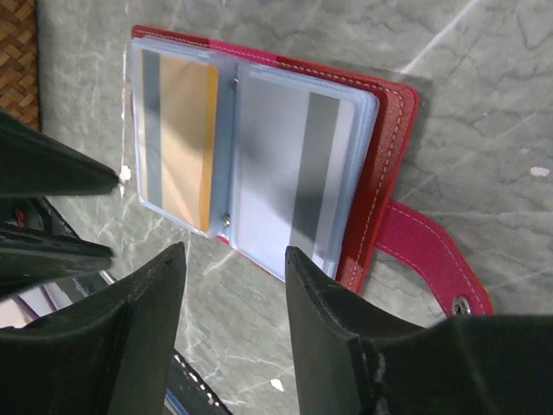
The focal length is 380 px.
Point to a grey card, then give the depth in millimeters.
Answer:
[281, 164], 156 millimeters

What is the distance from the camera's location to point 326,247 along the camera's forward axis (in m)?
0.15

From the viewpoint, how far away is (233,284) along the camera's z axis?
0.736 ft

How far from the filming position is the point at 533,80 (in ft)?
0.35

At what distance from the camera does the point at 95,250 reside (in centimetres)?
13.9

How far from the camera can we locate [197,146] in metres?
0.18

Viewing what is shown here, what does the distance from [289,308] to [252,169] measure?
0.217 feet

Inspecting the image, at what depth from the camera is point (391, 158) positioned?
13.3 cm

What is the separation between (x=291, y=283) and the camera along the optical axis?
0.410 feet

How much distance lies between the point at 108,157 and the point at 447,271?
0.24 m

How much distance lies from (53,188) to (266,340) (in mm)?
142

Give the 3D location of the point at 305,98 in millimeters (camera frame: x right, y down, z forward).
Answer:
(10, -40, 139)

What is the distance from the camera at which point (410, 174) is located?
135 mm

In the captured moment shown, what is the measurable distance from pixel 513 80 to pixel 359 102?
0.04m

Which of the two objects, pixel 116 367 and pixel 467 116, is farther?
pixel 467 116

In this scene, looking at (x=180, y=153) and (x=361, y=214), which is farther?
(x=180, y=153)

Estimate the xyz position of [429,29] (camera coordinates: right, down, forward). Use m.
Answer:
(0.046, -0.054, 0.117)

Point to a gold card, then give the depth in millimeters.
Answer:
[184,138], 185 millimeters

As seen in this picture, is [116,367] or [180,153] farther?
[180,153]
